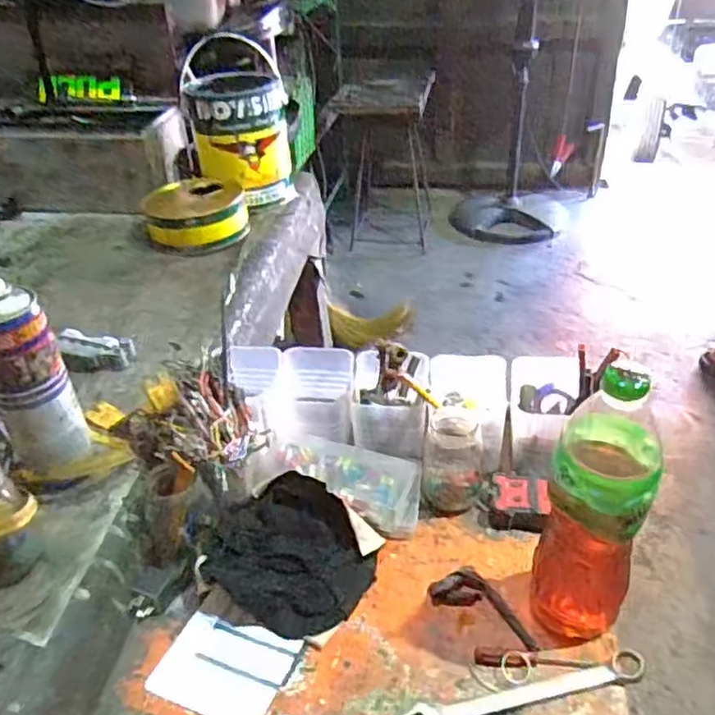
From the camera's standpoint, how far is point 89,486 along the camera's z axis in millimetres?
660

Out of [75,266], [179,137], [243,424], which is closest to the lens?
[243,424]

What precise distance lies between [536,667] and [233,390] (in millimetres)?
397

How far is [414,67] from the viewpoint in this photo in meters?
2.363

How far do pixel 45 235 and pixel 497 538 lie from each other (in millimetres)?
909

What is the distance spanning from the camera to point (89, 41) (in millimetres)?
1273

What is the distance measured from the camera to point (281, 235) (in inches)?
44.61

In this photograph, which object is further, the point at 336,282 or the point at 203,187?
the point at 336,282

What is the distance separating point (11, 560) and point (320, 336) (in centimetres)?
91.4

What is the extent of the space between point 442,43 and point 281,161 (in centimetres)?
141.3

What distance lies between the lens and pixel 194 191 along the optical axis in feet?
3.800

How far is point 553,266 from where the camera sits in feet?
6.867

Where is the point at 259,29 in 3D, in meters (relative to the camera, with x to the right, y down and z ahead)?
(-0.193, -0.651, 1.309)

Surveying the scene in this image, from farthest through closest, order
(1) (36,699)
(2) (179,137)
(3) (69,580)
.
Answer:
(2) (179,137) > (3) (69,580) > (1) (36,699)

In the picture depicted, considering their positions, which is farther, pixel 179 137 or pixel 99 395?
pixel 179 137

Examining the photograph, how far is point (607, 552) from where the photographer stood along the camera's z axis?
0.516 metres

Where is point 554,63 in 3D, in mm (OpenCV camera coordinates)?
(672, -1002, 2212)

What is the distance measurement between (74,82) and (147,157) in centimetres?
31.7

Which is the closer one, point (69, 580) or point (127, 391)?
point (69, 580)

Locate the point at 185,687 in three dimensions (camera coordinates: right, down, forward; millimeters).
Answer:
(-146, 279, 566)

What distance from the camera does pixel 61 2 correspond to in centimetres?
123.7

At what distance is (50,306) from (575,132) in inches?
81.08

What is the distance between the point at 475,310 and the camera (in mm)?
1873
